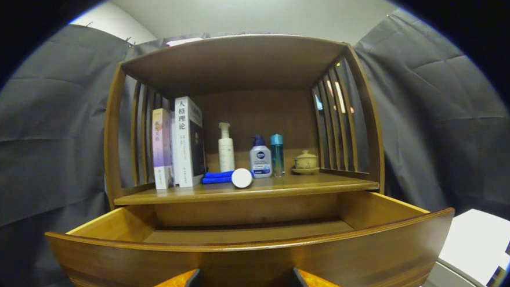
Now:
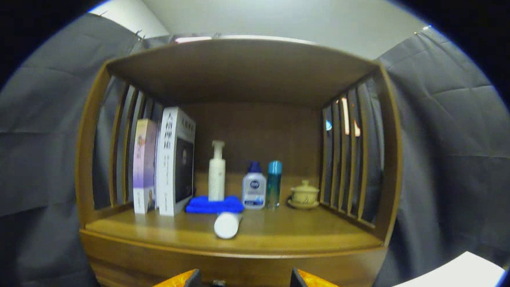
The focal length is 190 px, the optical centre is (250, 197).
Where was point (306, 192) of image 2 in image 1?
[306, 157]
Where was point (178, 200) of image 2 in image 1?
[195, 175]
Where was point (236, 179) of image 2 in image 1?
[243, 156]
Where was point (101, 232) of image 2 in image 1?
[131, 200]
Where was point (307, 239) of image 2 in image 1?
[310, 186]
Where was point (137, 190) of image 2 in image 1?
[158, 168]
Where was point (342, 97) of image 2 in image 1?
[325, 76]
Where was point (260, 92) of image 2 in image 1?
[254, 79]
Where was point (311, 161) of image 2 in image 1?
[308, 134]
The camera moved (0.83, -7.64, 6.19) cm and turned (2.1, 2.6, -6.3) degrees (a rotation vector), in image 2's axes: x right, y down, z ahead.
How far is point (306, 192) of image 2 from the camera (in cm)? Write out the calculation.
Match in image 1: (306, 157)
Lens distortion: too large to triangulate
Depth ≈ 49.2 cm
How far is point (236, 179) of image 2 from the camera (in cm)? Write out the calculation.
Match in image 1: (243, 156)
Lens distortion: too large to triangulate
Depth ≈ 59.0 cm
